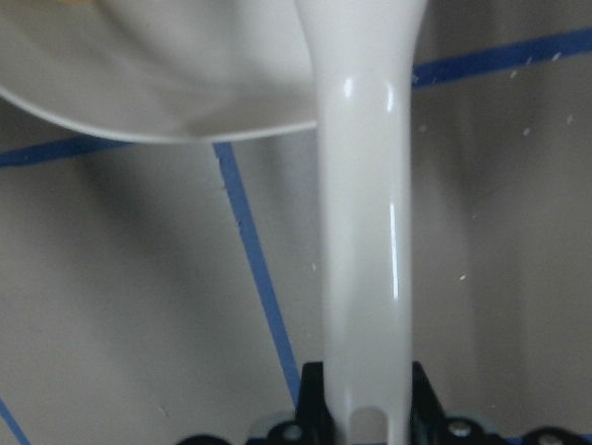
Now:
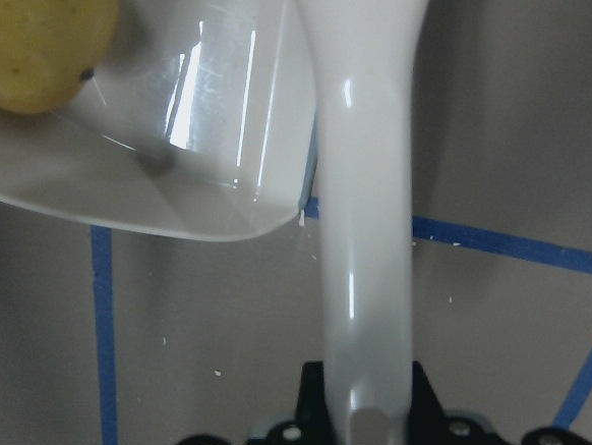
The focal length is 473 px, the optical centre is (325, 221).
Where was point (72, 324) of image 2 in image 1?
[232, 277]
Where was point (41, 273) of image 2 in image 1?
[193, 237]
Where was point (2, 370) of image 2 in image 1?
[187, 343]
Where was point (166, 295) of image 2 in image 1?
[302, 219]
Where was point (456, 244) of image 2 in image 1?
[556, 57]
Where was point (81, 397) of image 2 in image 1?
[259, 348]
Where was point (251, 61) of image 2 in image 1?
out of view
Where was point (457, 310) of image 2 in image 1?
[582, 126]
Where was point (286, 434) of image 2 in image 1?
on the gripper
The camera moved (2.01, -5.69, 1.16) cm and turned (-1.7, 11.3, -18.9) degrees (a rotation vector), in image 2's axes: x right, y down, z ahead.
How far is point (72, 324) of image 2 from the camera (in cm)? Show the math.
Match in image 1: (232, 277)
Lens distortion: small
Without the rotation = (232, 277) rotated by (1.7, -11.3, 18.9) degrees = (120, 215)
Shift in y = 215 − 324 = -109 px
Pixels from centre = 215 − 221 = -6 px
Depth = (focal length × move down − pixels from centre × move ahead) ÷ shift = (473 × (-5.69) − (-6) × 1.16) ÷ (-109) = (-2691.37 − (-6.96)) ÷ (-109) = -2684.41 ÷ (-109) = 24.6 cm
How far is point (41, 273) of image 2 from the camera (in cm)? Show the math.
Match in image 1: (193, 237)
Lens distortion: small
Without the rotation = (193, 237) rotated by (1.7, -11.3, 18.9) degrees = (91, 161)
Shift in y = 161 − 273 = -112 px
Pixels from centre = 161 − 221 = -60 px
Depth = (focal length × move down − pixels from centre × move ahead) ÷ shift = (473 × (-5.69) − (-60) × 1.16) ÷ (-112) = (-2691.37 − (-69.6)) ÷ (-112) = -2621.77 ÷ (-112) = 23.4 cm
